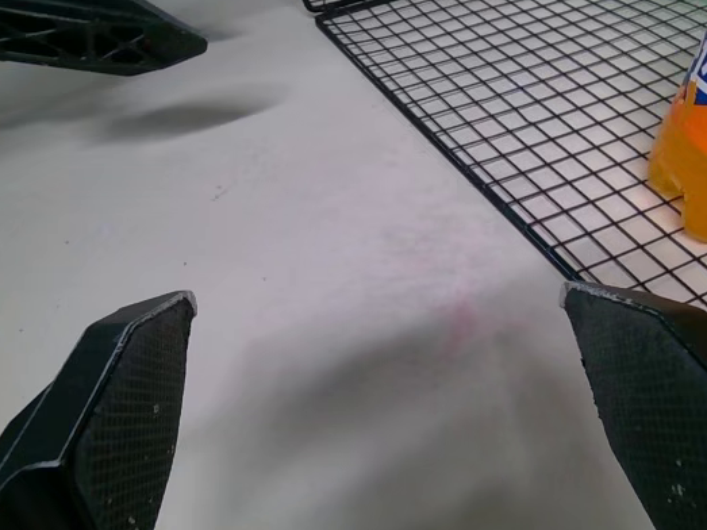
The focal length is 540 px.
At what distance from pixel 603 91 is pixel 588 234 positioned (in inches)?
3.82

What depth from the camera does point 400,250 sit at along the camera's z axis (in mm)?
187

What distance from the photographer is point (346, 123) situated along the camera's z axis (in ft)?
0.788

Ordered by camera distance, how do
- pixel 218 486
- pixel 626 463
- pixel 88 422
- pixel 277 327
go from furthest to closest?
pixel 277 327, pixel 218 486, pixel 626 463, pixel 88 422

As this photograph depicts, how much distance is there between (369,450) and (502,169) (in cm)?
13.0

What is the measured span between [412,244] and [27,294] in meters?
0.137

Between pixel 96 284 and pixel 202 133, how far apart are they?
91 mm

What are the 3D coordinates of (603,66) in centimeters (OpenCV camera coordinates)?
(12.1, -9.6, 26.6)

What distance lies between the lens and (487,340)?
0.161 meters

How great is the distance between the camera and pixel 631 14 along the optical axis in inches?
11.81

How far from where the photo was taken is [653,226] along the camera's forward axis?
19.4cm

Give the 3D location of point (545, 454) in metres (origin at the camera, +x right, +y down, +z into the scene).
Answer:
(0.049, 0.049, 0.137)

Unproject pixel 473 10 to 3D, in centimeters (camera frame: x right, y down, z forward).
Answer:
(6.8, -14.6, 31.3)

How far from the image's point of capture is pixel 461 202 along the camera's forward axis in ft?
0.670

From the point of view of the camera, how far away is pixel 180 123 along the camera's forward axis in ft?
0.801

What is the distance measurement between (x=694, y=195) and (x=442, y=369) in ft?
0.355

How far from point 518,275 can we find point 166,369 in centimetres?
12.8

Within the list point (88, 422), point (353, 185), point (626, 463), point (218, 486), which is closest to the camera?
point (88, 422)

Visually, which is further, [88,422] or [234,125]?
[234,125]

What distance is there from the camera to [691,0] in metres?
0.307

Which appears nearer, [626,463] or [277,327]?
[626,463]

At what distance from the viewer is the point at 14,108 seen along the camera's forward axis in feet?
0.844

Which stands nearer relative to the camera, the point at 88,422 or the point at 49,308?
the point at 88,422
